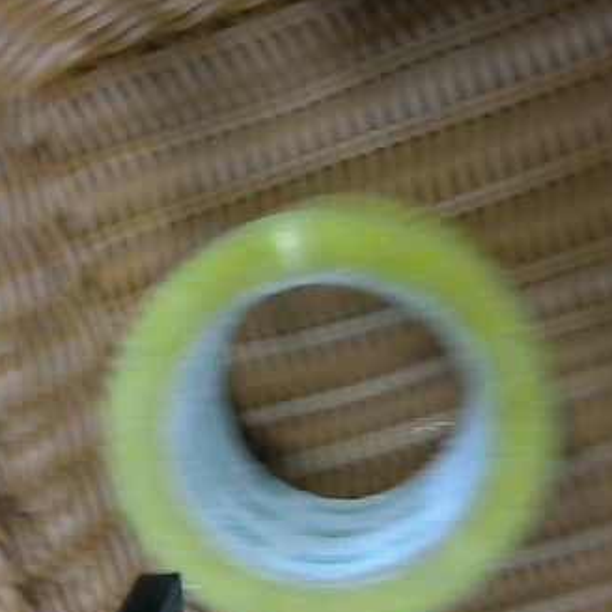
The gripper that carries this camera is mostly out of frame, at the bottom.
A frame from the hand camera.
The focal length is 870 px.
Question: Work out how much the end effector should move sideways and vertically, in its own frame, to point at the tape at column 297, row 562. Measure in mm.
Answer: 34mm left, 31mm down

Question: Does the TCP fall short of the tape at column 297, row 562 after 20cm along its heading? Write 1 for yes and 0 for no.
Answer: 0

